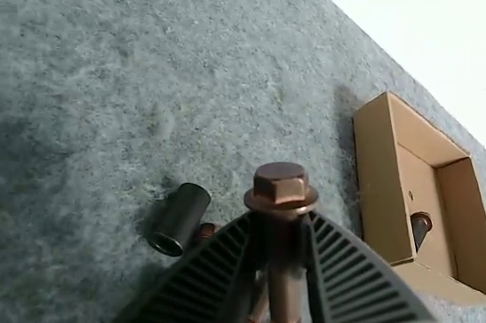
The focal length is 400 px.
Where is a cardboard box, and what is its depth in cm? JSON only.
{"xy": [413, 170], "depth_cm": 39.6}
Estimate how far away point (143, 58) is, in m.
0.221
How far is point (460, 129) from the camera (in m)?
0.547
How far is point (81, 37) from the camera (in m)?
0.199
